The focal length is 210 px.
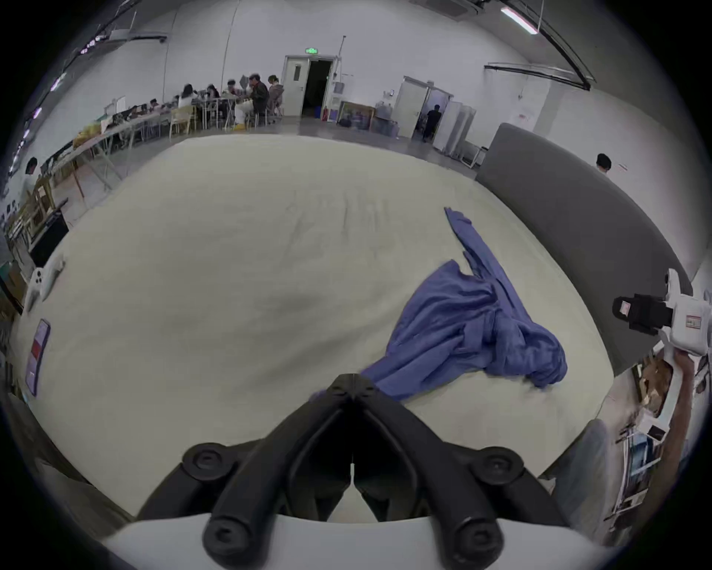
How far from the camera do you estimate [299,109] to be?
4.88 metres

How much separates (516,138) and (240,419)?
5.311ft

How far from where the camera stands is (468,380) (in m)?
0.25

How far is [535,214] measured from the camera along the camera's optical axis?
793 mm

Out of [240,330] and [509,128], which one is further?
[509,128]

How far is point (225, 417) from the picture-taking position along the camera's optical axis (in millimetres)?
164

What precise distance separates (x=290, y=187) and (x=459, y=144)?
23.497ft

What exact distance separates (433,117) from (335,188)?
27.408ft

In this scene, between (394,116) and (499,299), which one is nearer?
(499,299)

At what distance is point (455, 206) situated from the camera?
2.251ft

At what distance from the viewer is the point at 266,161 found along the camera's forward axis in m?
0.61

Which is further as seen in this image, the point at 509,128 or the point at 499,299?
the point at 509,128

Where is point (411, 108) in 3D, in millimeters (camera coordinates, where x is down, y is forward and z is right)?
(-5767, 5086, 1781)

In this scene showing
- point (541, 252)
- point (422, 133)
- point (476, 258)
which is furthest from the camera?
point (422, 133)

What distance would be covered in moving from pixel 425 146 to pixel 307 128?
3902mm

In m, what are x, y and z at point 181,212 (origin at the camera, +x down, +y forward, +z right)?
(-0.170, 0.355, -0.399)

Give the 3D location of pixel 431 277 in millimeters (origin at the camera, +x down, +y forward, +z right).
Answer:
(-17, 370, 137)

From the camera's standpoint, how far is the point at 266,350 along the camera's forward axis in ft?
0.74

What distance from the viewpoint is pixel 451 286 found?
1.159 feet

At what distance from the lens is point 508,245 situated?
0.60 meters

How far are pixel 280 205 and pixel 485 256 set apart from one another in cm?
50.7

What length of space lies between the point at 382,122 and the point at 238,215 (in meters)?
6.44

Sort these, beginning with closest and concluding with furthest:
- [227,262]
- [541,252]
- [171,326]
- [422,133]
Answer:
[171,326] → [227,262] → [541,252] → [422,133]
